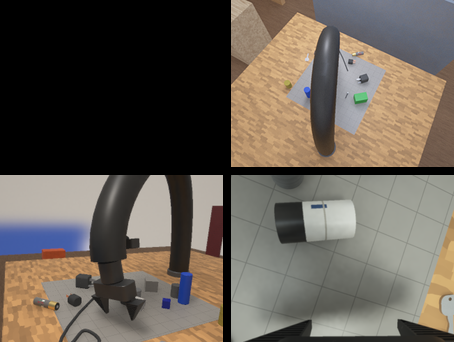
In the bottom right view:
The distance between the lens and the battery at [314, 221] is 13 cm.
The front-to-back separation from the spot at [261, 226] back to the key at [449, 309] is 3 cm.
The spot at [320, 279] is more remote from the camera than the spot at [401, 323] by 2 cm.
